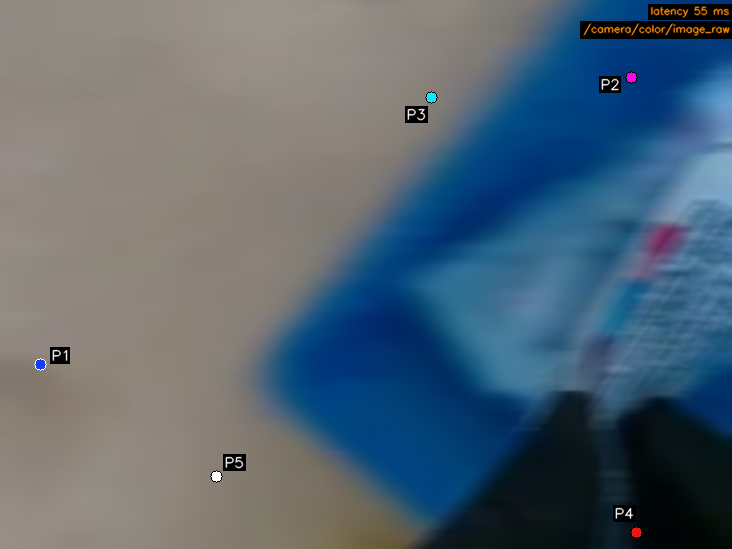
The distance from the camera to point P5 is 8.8 in.
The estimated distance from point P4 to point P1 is 6.7 in.
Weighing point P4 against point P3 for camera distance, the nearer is point P4.
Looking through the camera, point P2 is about 7.5 in away.
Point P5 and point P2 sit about 5.9 in from each other.
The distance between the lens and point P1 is 8.6 in.
